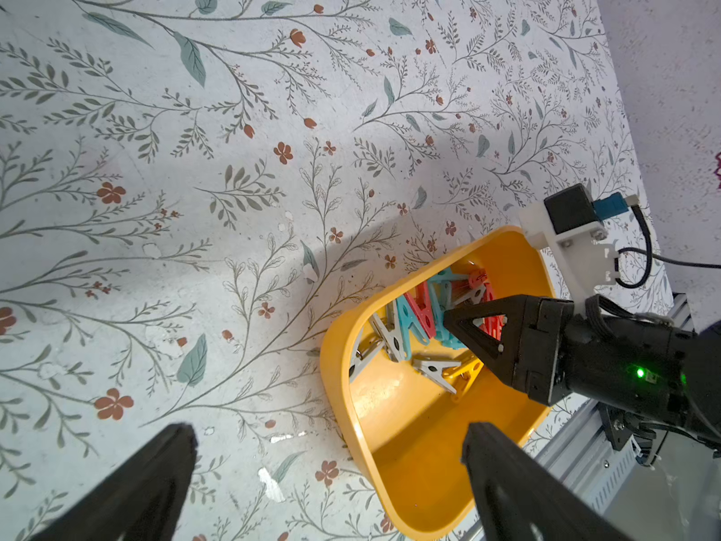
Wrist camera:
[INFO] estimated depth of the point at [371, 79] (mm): 301
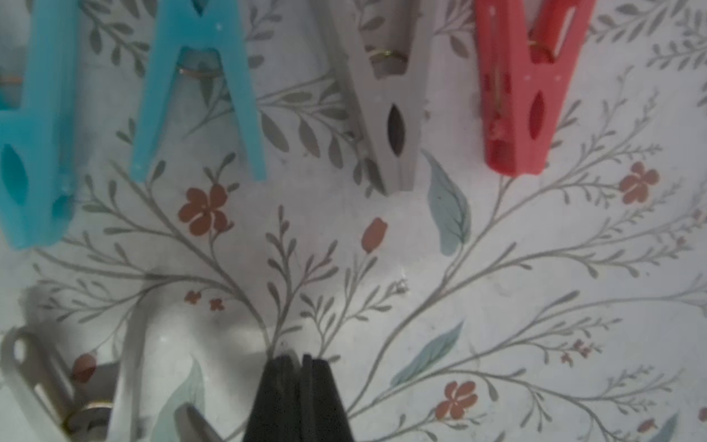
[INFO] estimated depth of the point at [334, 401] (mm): 84
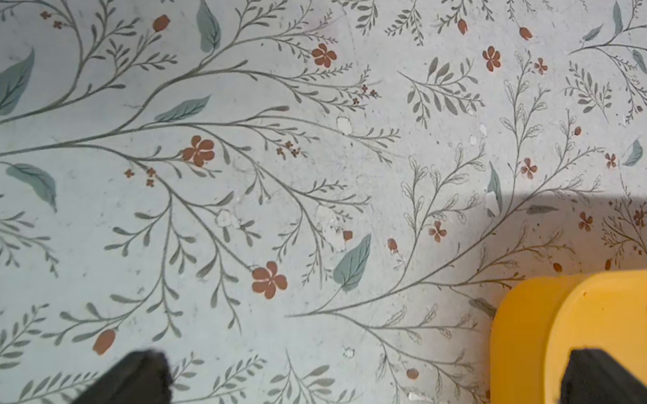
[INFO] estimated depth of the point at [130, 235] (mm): 248
